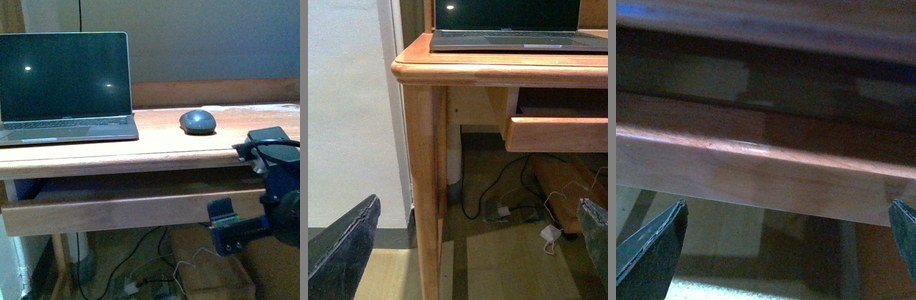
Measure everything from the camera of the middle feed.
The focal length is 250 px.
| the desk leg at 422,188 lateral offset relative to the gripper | Left: 6.4 cm. |
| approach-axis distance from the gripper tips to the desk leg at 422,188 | 24.7 cm. |
